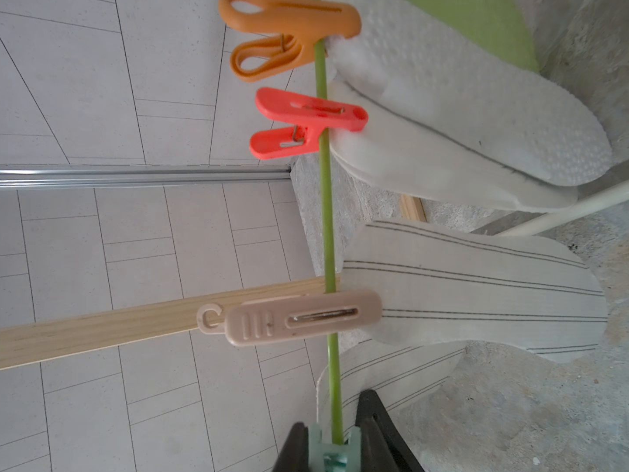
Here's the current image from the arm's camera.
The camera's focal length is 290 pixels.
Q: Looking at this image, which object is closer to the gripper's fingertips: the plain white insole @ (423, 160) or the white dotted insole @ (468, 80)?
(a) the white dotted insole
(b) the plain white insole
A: b
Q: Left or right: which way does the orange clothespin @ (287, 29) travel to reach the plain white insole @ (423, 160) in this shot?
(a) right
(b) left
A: a
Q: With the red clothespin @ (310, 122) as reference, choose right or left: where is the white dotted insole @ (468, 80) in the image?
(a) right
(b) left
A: a
